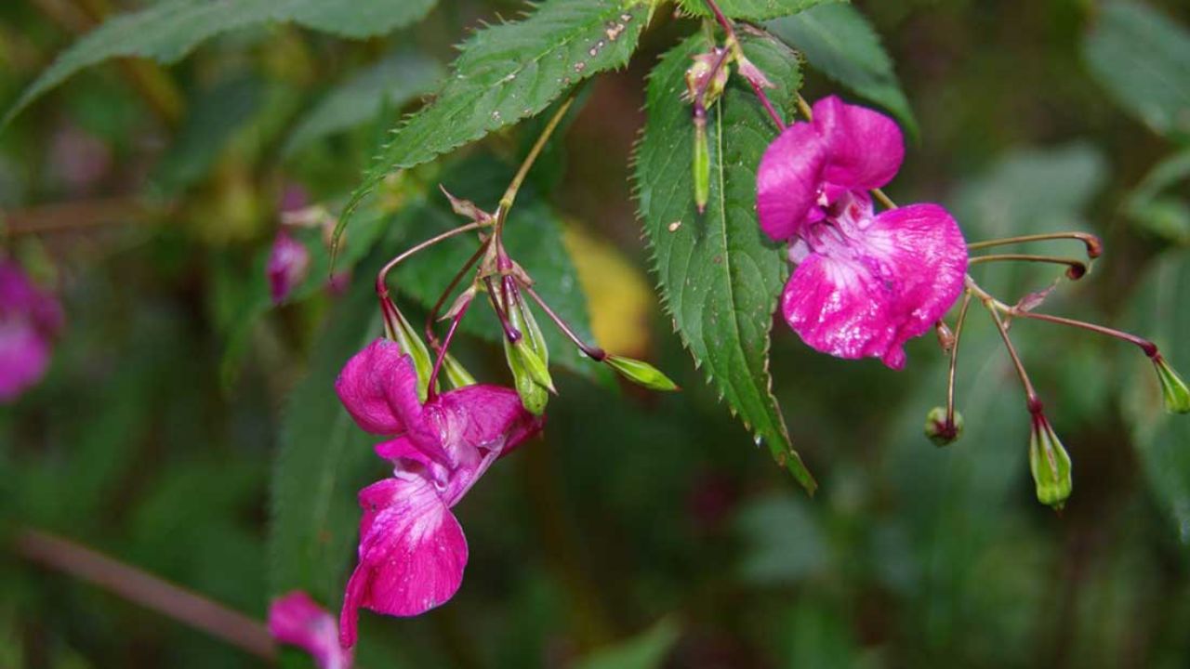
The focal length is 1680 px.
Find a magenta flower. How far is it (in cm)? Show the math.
Position in the image: (417, 479)
Edge pixels: (349, 647), (411, 359)
Size in the image = sqrt((411 - 349)^2 + (647 - 359)^2) = 295 px
Physical size: about 3.7 cm
Depth = focal length * physical size / size in the image = 1680 * 3.7 / 295 = 21.1 cm
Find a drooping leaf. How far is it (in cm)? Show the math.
Position in the image: (718, 240)
Edge pixels: (693, 39), (811, 490)
Size in the image = sqrt((811 - 693)^2 + (490 - 39)^2) = 466 px
Physical size: about 5.7 cm
Depth = focal length * physical size / size in the image = 1680 * 5.7 / 466 = 20.5 cm
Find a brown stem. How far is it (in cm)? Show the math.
Position in the image: (147, 591)
Edge pixels: (18, 536), (275, 646)
Size in the image = sqrt((275 - 18)^2 + (646 - 536)^2) = 280 px
Physical size: about 6.3 cm
Depth = focal length * physical size / size in the image = 1680 * 6.3 / 280 = 37.8 cm
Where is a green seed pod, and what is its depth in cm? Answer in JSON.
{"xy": [641, 373], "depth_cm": 20.7}
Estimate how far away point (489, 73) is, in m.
0.209
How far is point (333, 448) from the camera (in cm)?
26.3
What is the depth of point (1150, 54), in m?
0.344
